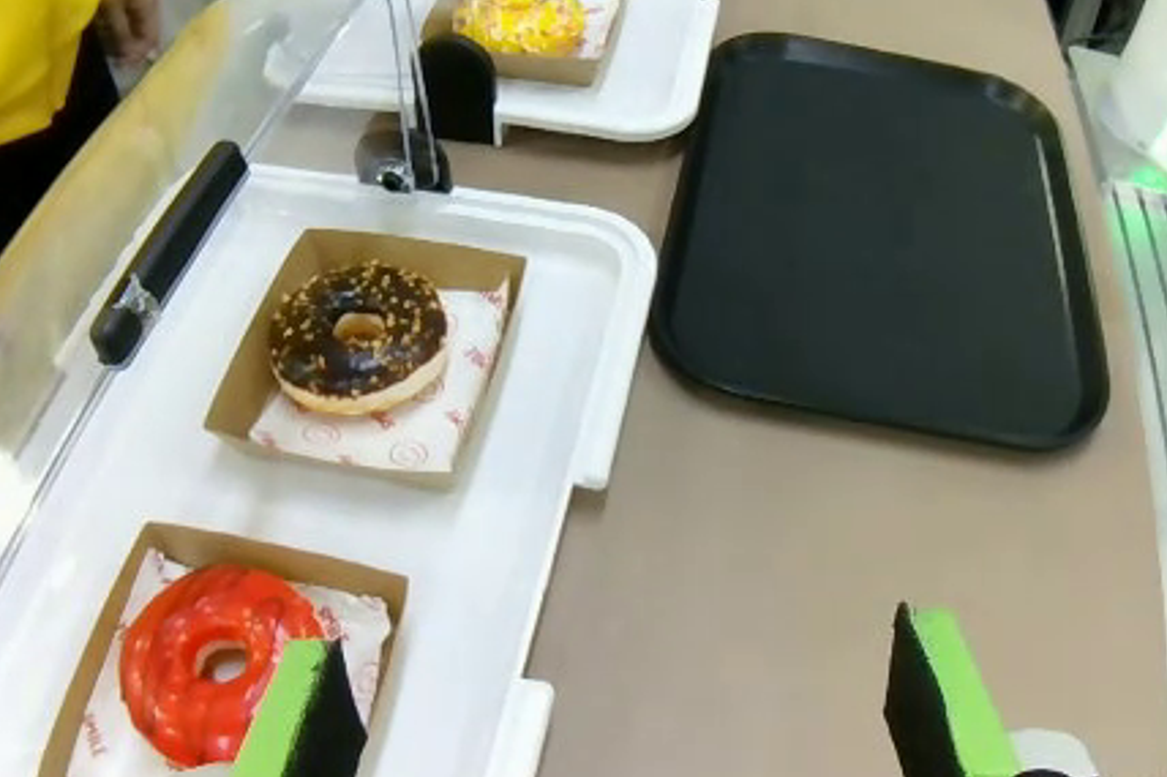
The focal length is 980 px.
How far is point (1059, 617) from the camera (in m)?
0.433
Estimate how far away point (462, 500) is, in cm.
46.9
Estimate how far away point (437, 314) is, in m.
0.506
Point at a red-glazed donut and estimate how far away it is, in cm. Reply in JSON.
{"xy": [222, 609], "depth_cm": 39.5}
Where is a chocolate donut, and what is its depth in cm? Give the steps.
Pixel: (361, 336)
Opposite edges: (268, 338), (445, 338)
Span in pixels = 445 - 268 = 177 px
Physical span ≈ 9.4 cm
Distance from the camera = focal length × physical span / span in pixels = 980 × 9.4 / 177 = 52.0 cm
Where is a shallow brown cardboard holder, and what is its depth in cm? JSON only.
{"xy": [192, 546], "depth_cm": 42.8}
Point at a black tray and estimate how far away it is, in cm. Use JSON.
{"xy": [876, 252], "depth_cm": 58.0}
